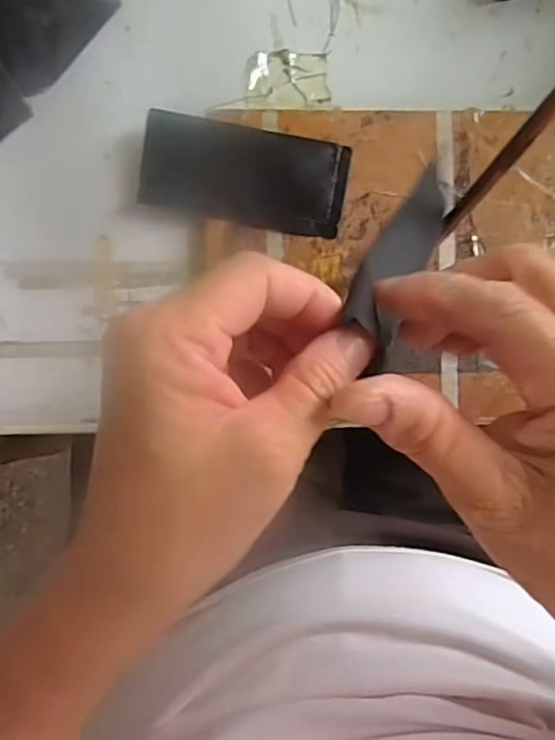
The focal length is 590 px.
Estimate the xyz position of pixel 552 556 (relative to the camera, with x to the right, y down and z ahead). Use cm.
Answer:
(7.6, 5.2, 16.3)

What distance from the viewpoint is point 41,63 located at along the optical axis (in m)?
0.335

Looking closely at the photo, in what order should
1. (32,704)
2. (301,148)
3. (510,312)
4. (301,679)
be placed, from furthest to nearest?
(301,148)
(301,679)
(32,704)
(510,312)

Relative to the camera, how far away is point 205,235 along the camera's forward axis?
338mm

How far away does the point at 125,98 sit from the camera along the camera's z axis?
0.344 metres

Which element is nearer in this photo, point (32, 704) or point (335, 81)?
point (32, 704)

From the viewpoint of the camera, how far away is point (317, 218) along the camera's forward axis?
1.089 ft

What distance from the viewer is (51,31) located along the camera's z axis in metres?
0.330

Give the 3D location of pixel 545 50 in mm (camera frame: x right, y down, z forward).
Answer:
(163, -194, 350)

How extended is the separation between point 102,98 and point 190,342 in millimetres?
258

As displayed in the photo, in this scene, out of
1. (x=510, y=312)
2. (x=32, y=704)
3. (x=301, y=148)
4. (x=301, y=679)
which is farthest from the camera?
(x=301, y=148)

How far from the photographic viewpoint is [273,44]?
350 millimetres

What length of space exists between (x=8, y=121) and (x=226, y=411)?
27.5cm

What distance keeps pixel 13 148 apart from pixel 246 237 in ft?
0.479

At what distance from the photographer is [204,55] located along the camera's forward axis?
34.9 centimetres

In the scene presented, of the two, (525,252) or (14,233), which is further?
(14,233)

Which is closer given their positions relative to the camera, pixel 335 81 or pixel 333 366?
pixel 333 366

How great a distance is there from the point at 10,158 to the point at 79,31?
0.271ft

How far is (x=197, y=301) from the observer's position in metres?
0.155

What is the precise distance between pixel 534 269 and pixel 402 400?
57 mm

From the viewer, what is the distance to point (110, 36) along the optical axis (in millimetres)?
346

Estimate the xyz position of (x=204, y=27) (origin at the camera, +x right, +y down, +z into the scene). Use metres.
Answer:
(-0.043, -0.206, 0.350)

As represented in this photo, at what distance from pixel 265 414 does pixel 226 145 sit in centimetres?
21.9
